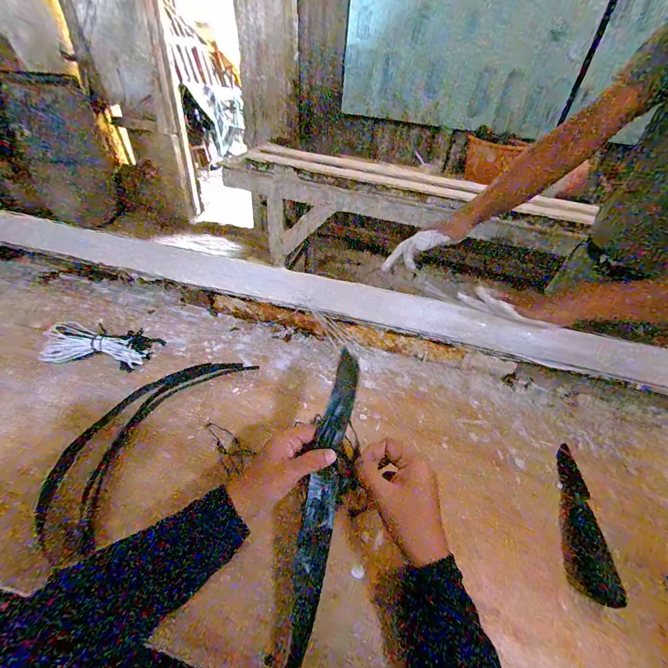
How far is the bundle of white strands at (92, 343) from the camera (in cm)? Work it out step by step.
Edges: (45, 344), (145, 353)
Physical size ≈ 15.3 cm
Size in pixels = √((145 − 45)² + (353 − 344)²) = 100 px
Focal length ≈ 340 px
Distance = focal length × physical size / size in pixels = 340 × 15.3 / 100 = 52.0 cm
